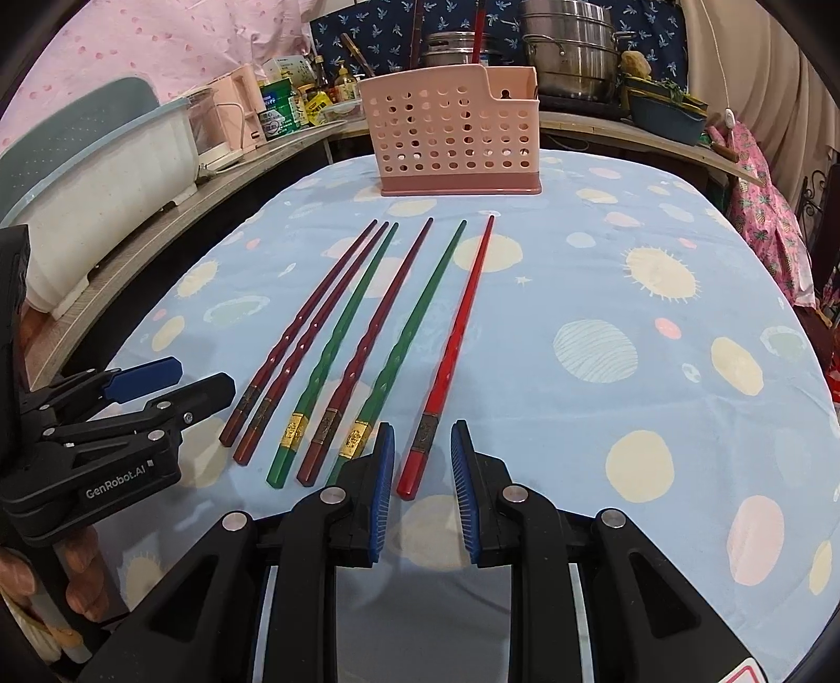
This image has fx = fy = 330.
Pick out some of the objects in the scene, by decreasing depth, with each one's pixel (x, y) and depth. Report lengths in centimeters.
- sauce bottle: [346, 89]; 85.3 cm
- pink plastic basket: [474, 128]; 26.8 cm
- red chopstick: [233, 426]; 16.1 cm
- green chopstick: [355, 443]; 14.4 cm
- green chopstick: [281, 465]; 14.0 cm
- red chopstick: [307, 473]; 13.7 cm
- red chopstick: [410, 477]; 12.9 cm

